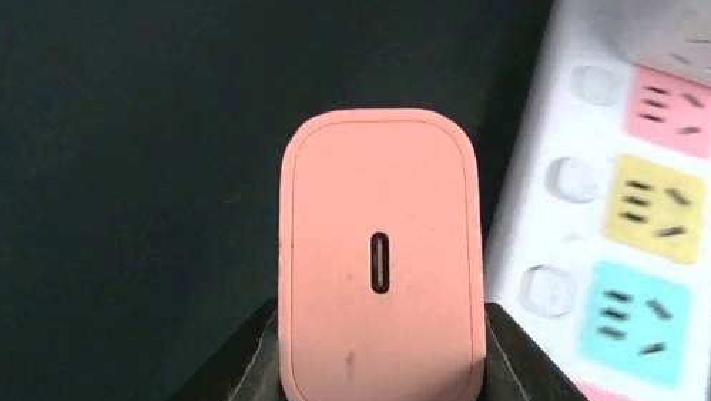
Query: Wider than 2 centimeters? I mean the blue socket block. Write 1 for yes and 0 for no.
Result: 1
